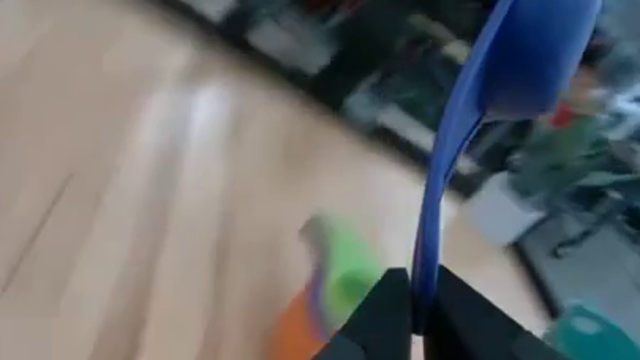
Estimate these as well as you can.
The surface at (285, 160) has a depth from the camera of 541 mm.
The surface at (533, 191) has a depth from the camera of 728 mm.
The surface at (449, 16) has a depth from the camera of 283 mm.
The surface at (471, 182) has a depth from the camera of 842 mm.
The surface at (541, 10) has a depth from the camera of 98 mm.
